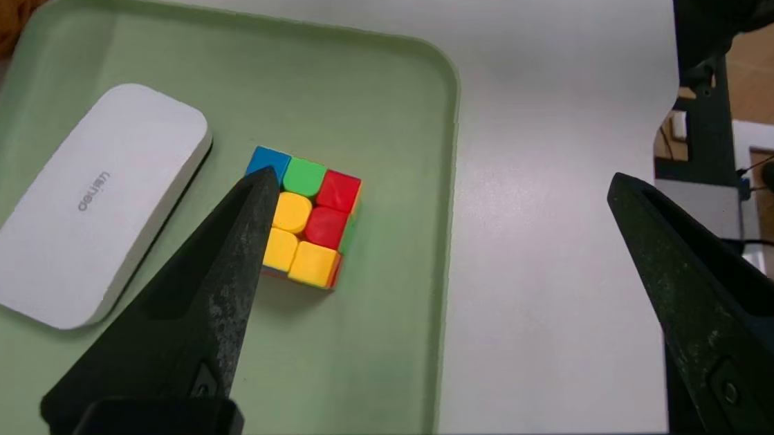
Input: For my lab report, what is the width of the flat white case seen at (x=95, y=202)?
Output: My estimate is 6 cm.
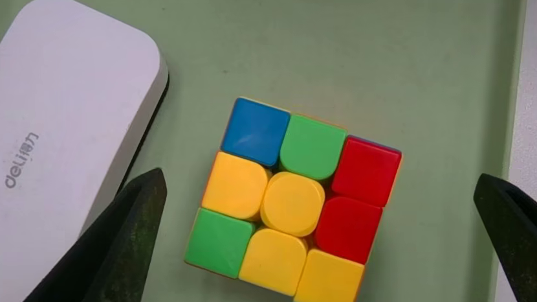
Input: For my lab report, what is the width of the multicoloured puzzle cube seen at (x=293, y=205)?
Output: My estimate is 5 cm.
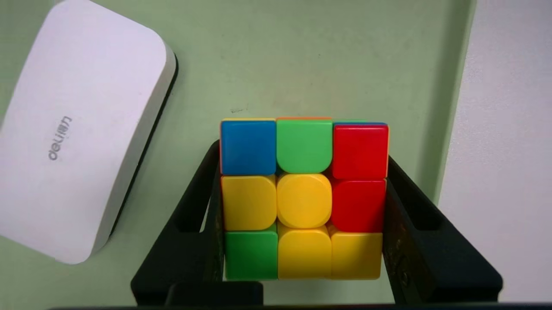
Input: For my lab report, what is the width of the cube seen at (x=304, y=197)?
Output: My estimate is 2 cm.
